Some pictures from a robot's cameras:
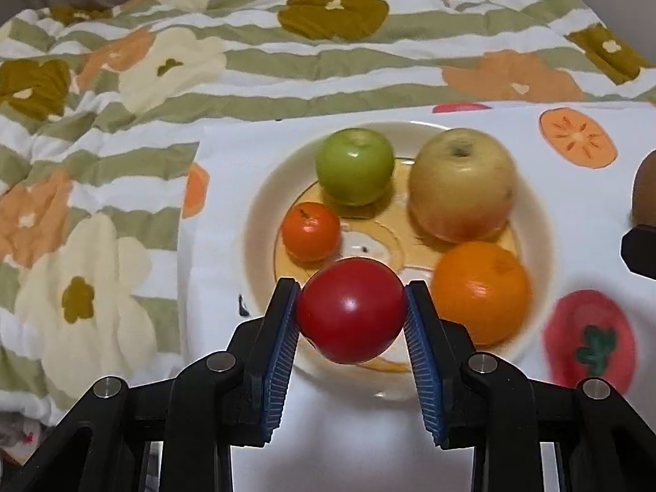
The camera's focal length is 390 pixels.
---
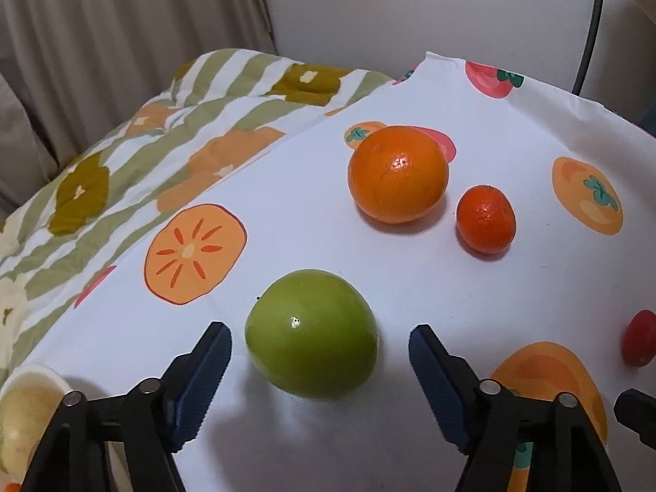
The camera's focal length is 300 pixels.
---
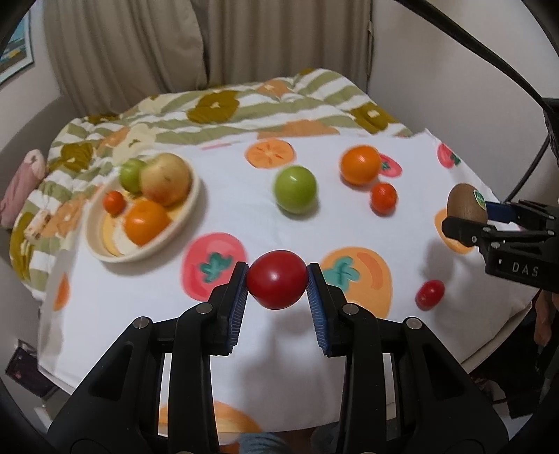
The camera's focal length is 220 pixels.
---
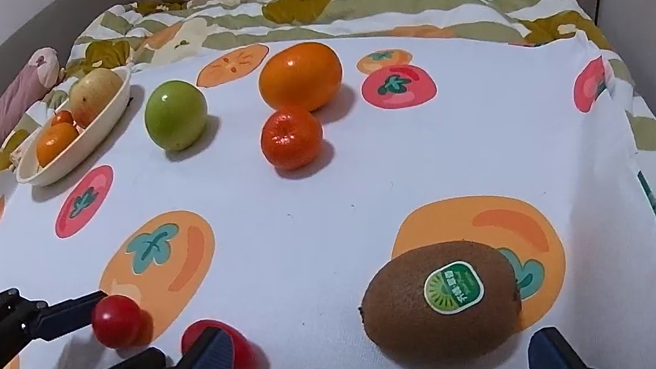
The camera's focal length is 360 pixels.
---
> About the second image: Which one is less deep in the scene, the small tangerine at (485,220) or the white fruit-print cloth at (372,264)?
small tangerine
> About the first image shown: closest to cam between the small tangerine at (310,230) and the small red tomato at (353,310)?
small red tomato
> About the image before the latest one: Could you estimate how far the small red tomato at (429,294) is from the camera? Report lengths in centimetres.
16
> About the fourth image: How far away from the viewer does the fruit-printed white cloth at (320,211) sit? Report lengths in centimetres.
20
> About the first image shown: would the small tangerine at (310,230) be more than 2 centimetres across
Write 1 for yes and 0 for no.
1
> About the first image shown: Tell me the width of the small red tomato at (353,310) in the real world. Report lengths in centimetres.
3
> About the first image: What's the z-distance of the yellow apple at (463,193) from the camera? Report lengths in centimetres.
21
